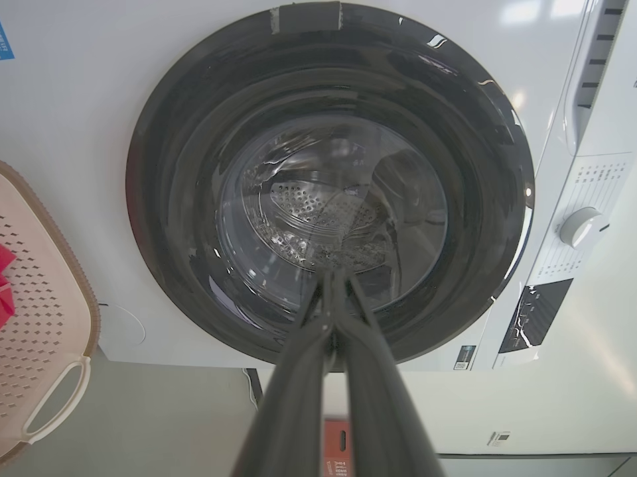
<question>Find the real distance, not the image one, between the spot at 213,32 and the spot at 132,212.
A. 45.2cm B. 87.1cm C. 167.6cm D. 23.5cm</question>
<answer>D. 23.5cm</answer>
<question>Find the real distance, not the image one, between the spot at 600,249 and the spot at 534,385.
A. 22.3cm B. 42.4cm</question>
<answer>B. 42.4cm</answer>
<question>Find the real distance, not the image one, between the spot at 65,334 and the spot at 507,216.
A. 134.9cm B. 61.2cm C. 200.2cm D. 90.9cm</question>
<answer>B. 61.2cm</answer>
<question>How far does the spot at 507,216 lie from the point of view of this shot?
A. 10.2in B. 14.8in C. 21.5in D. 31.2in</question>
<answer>B. 14.8in</answer>
